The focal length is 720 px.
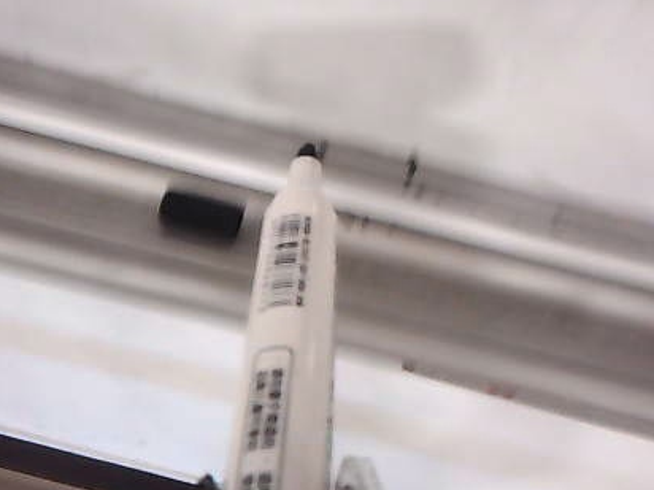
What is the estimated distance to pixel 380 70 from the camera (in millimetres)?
265

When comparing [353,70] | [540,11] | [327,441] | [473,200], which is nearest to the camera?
[327,441]

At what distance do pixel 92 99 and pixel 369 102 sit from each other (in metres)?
0.11

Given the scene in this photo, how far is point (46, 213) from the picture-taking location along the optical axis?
0.28 metres

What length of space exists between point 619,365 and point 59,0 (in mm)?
255

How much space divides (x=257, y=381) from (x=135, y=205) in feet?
0.67

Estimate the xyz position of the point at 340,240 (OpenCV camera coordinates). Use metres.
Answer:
(0.006, -0.002, 0.303)

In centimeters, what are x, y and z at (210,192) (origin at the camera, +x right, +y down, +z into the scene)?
(-4.9, -2.2, 30.3)

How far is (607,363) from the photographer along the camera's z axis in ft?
0.93

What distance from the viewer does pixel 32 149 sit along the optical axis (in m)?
0.31

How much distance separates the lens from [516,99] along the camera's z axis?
0.862ft

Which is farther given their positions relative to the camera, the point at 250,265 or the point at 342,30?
the point at 250,265

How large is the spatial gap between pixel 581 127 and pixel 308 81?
103 mm

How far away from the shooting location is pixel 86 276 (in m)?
0.27

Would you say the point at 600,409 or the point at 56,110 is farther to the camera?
the point at 56,110

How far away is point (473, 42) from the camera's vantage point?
0.25 meters

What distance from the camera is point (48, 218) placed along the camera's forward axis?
0.922ft

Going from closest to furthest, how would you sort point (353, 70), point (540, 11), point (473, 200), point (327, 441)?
point (327, 441), point (540, 11), point (353, 70), point (473, 200)

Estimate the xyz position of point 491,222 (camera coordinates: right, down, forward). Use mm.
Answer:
(69, -9, 301)

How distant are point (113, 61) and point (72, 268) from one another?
0.273 feet

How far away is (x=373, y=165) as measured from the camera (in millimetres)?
295

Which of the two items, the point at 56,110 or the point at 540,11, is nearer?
the point at 540,11

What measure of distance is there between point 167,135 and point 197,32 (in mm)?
51
